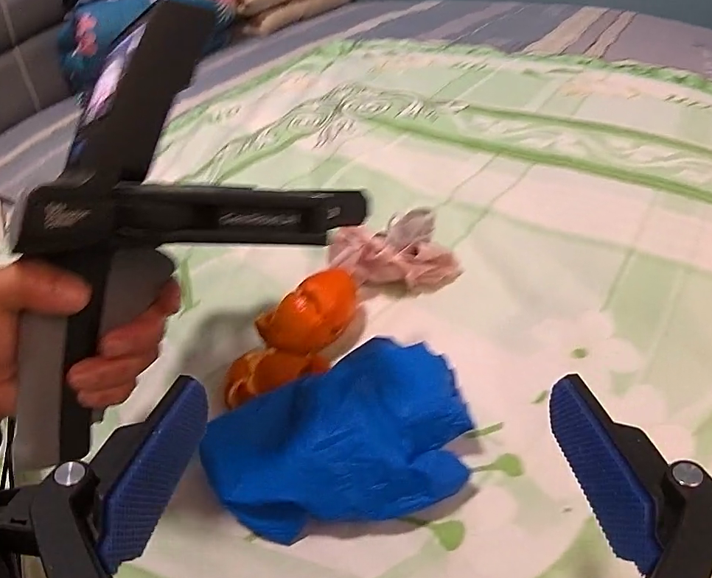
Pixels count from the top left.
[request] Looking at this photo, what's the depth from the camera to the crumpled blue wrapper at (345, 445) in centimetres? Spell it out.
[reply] nineteen centimetres
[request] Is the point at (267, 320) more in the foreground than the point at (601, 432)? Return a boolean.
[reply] false
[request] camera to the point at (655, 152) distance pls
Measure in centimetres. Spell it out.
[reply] thirty-five centimetres
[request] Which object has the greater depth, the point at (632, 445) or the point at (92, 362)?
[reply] the point at (92, 362)
